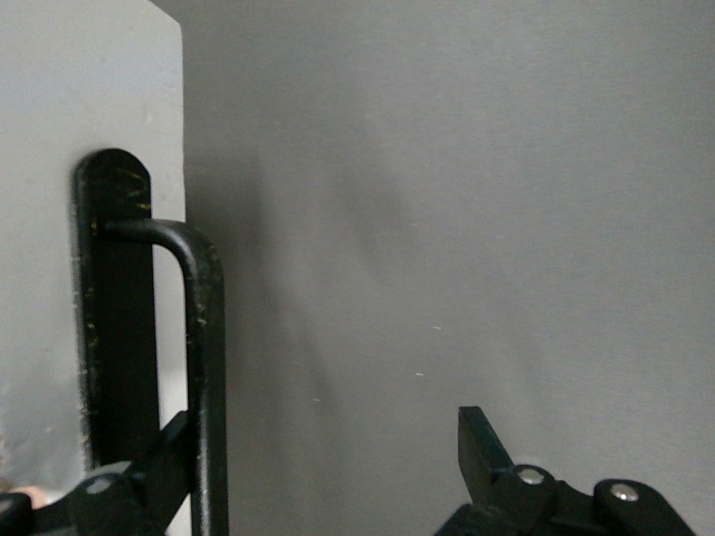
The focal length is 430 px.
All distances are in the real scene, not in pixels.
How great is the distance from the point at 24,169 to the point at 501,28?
241 millimetres

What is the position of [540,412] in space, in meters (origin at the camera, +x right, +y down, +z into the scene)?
(0.109, 0.085, 0.263)

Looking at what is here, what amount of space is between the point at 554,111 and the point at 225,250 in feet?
0.732

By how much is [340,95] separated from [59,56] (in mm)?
165

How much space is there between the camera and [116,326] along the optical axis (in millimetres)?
144

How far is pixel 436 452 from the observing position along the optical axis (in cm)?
28.0

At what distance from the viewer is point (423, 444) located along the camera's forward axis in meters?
0.281

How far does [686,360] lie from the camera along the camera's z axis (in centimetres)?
24.2

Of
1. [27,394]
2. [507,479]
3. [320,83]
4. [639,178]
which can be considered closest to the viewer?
[507,479]

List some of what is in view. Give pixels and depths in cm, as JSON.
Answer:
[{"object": "black handle", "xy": [201, 369], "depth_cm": 12.2}]

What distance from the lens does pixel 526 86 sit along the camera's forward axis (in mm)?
245

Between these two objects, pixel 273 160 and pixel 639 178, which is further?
pixel 273 160

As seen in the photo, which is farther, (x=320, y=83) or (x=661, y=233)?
(x=320, y=83)

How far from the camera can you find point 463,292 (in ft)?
0.870

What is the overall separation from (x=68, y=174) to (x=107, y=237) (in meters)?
0.022

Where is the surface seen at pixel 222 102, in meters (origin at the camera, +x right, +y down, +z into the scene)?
(-0.091, -0.113, 0.285)

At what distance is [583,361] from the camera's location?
0.254m

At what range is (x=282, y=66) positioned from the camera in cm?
27.4
